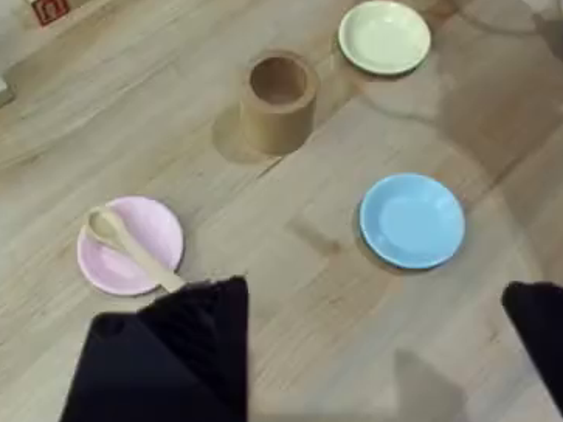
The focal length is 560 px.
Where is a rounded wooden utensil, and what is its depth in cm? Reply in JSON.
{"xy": [279, 87], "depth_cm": 44.3}
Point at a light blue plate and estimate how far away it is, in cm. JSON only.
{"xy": [411, 208], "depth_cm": 44.0}
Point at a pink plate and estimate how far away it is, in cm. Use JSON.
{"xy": [110, 270], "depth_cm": 42.0}
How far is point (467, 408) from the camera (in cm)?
39.0
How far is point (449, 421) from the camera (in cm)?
38.7
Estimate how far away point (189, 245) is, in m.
0.434
